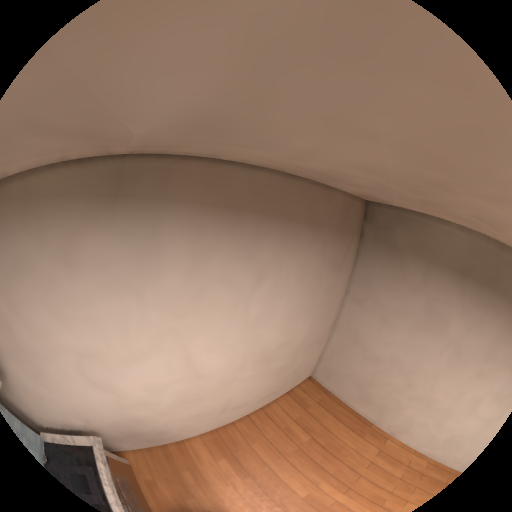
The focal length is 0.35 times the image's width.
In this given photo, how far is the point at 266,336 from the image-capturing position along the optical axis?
1.323 m

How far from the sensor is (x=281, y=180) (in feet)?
3.082

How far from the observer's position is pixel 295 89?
0.169m

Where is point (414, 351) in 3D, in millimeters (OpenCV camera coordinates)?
(1696, 1022, 1203)

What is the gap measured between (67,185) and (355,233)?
7.138 feet

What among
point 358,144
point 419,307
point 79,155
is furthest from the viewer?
point 419,307

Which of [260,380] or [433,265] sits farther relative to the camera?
[260,380]

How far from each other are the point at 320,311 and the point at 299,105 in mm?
1824

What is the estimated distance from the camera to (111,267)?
58.2 centimetres

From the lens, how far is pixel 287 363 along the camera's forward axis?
1.751m

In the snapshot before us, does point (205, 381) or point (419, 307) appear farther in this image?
point (419, 307)

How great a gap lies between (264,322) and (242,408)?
4.704ft

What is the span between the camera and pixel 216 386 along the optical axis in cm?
120.3

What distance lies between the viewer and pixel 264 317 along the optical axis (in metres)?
1.226

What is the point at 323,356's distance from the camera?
229.2 cm

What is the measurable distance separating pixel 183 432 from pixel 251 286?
197.1 cm

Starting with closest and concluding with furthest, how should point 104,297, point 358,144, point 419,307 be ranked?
point 358,144, point 104,297, point 419,307

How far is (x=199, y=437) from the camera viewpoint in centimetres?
135.3

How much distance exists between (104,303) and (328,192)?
152.9cm

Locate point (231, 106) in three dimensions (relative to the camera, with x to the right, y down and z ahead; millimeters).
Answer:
(-43, -262, 238)

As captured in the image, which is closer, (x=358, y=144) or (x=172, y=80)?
(x=172, y=80)

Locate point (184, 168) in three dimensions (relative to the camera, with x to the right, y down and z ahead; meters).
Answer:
(-0.294, -0.360, 0.643)

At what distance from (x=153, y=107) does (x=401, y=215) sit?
1967 mm
